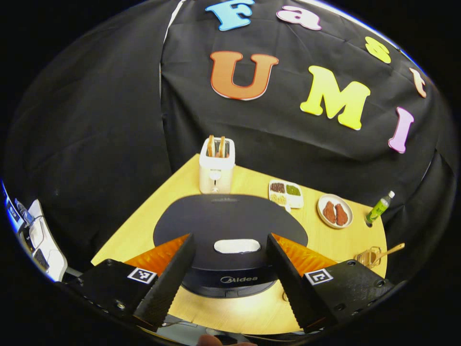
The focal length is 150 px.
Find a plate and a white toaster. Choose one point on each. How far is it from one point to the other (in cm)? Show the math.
Plate: pixel (328, 197), depth ≈ 59.8 cm
White toaster: pixel (215, 167), depth ≈ 45.0 cm
Gap across the image ≈ 49.6 cm
Depth gap = 59.8 − 45.0 = 14.8 cm
Straight-line distance = √(gap across the image² + depth gap²) = √(49.6² + 14.8²) = 51.8 cm
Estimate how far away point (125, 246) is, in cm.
31.4
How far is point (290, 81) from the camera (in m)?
0.536
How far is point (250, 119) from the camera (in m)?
0.684
